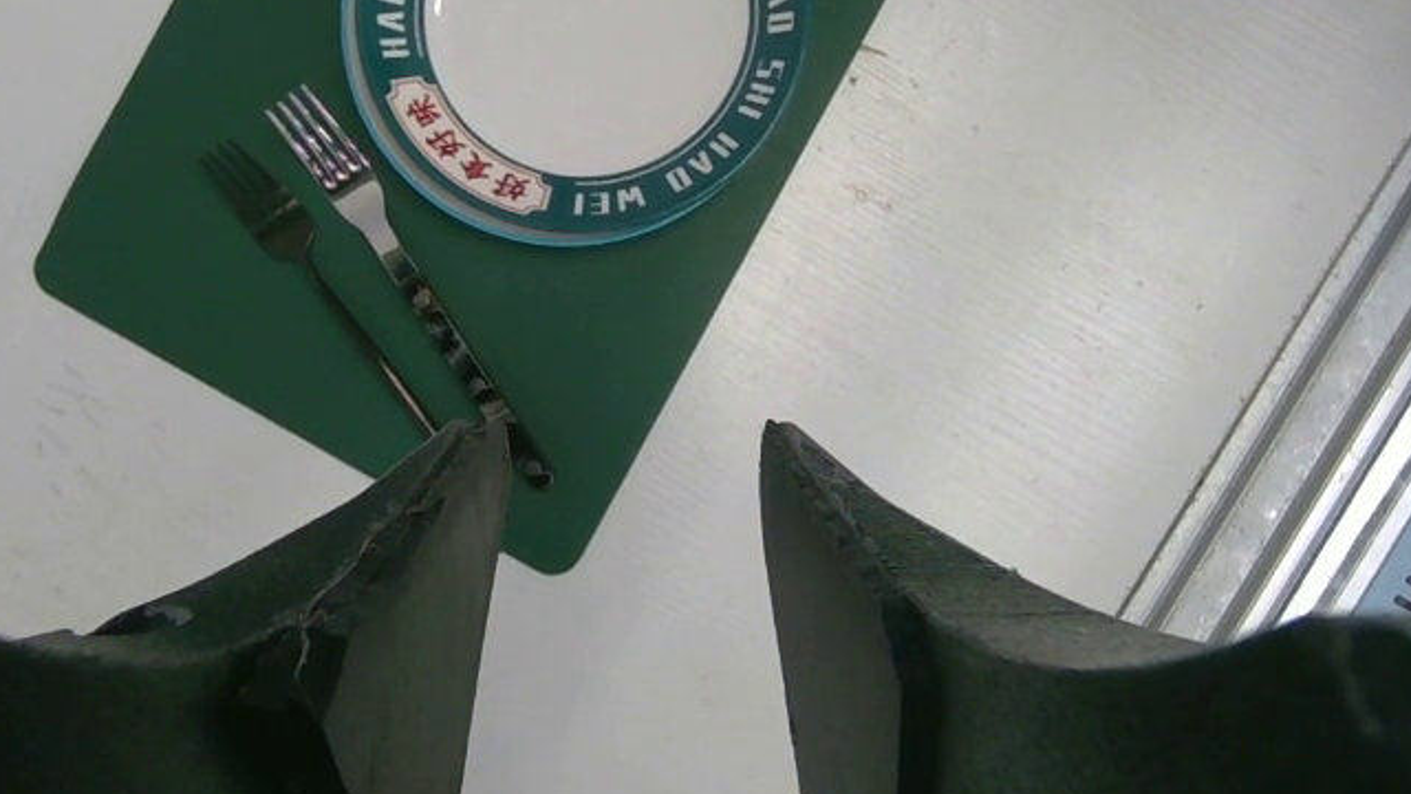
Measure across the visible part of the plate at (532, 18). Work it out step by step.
Real span ~ 20.7 cm
Edges: (342, 18), (805, 18)
Apparent span = 805 - 342 = 463 px
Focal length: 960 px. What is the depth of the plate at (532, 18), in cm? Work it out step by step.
Distance from the camera = focal length * real span / apparent span = 960 * 20.7 / 463 = 42.9 cm
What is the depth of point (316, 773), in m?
0.07
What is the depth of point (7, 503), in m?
0.45
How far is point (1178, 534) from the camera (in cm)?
44.0
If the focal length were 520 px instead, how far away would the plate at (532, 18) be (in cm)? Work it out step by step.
Distance from the camera = focal length * real span / apparent span = 520 * 20.7 / 463 = 23.2 cm
